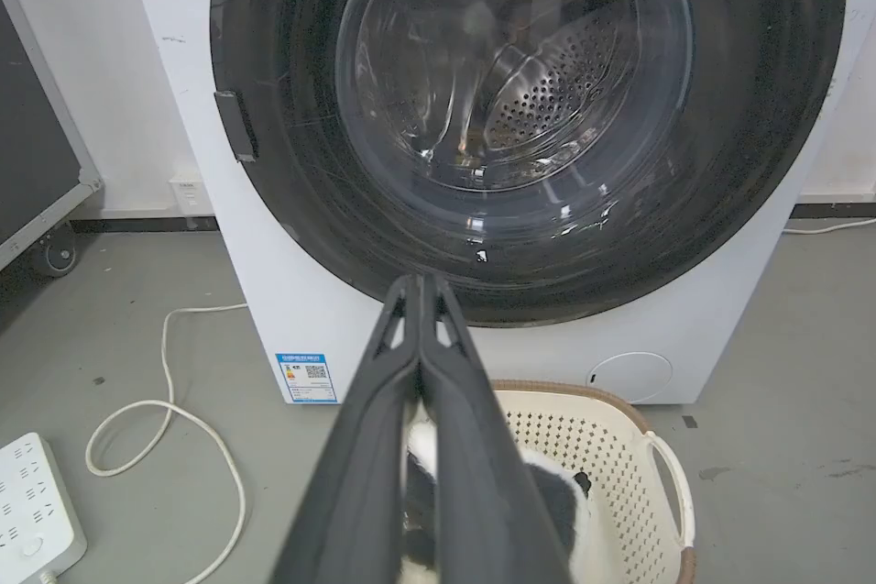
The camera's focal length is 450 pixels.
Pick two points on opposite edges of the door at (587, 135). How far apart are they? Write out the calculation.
Actual size ~ 48.1 cm
Edges: (227, 135), (806, 135)
Size in pixels = 806 - 227 = 579 px
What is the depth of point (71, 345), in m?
0.862
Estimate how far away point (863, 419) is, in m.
0.636
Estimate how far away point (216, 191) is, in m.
0.459
